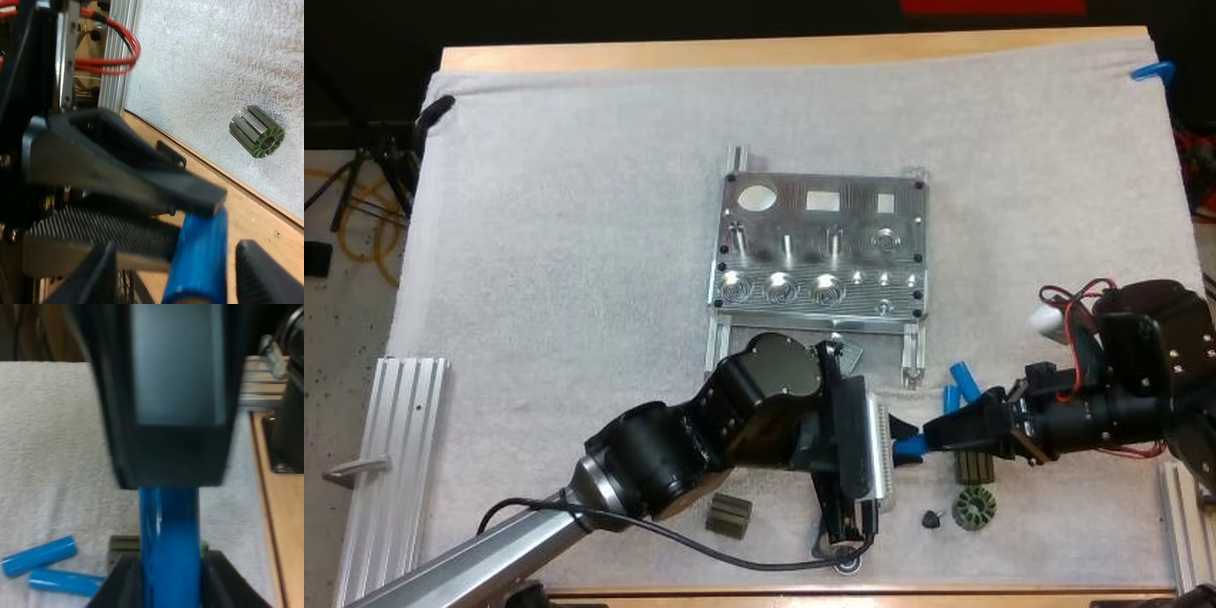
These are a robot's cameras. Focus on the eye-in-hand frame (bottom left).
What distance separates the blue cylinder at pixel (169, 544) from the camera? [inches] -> around 3.7 in
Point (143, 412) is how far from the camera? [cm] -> around 7.8 cm
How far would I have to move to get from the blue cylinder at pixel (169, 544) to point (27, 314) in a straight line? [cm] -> around 114.3 cm
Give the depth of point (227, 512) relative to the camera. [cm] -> around 38.0 cm
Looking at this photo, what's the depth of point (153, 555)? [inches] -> around 3.7 in
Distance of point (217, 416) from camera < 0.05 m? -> no
